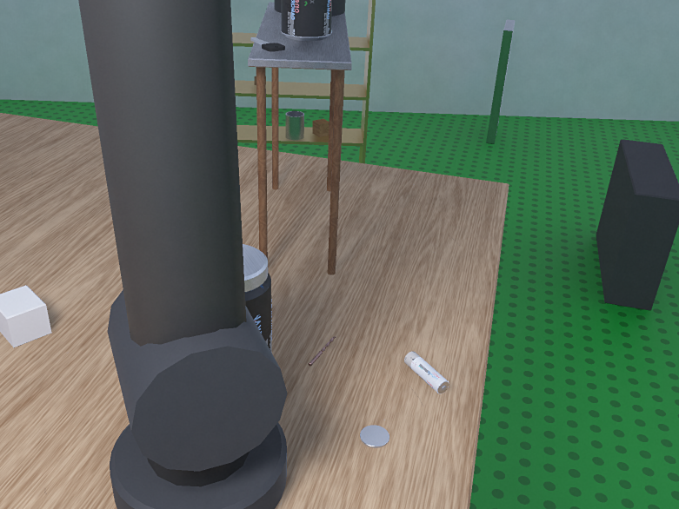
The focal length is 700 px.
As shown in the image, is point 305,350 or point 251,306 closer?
point 251,306

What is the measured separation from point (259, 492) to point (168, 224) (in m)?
0.213

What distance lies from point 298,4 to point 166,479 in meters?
0.470

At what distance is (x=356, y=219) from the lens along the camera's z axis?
929mm

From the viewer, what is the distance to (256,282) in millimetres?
565

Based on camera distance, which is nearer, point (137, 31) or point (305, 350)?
point (137, 31)

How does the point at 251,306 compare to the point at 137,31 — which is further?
the point at 251,306

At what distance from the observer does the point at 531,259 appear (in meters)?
2.475

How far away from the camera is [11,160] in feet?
3.448

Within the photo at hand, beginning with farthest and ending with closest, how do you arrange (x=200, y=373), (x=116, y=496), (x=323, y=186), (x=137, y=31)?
(x=323, y=186) > (x=116, y=496) > (x=200, y=373) > (x=137, y=31)

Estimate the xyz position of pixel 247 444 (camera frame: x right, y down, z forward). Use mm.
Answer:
(-61, 126, 461)

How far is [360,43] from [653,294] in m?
1.244

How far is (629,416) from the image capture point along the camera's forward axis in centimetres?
178.6

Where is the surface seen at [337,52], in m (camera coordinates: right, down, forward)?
(-0.002, -0.200, 0.688)

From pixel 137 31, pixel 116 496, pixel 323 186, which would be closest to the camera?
pixel 137 31

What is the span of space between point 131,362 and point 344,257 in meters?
0.433

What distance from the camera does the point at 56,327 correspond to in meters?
0.695

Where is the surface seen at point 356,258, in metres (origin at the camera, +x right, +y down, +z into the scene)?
(0.021, 0.005, 0.839)

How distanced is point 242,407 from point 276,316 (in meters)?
0.285

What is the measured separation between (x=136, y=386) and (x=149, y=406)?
1.5 cm

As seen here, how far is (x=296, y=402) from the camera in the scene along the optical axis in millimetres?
615

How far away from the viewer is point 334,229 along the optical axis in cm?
77.4

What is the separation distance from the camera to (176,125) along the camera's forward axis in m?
0.355
